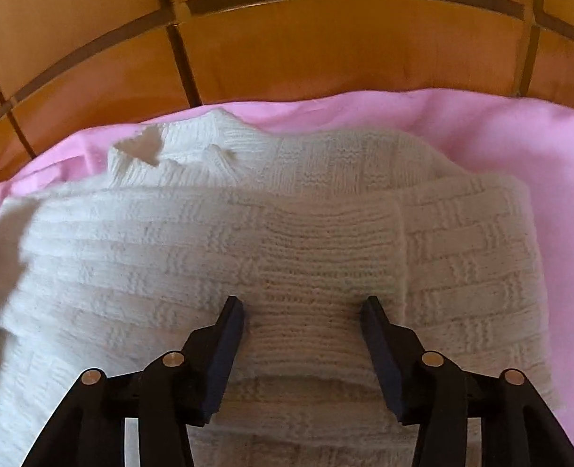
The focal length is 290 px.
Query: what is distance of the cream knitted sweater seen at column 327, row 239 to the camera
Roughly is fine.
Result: ~5 inches
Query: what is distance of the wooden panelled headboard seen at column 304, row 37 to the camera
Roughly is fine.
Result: ~9 inches
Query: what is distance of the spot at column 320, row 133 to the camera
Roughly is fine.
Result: ~8 inches
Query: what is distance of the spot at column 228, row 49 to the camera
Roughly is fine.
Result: ~10 inches
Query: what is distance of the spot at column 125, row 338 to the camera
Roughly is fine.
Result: ~4 inches
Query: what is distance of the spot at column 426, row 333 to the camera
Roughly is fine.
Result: ~4 inches
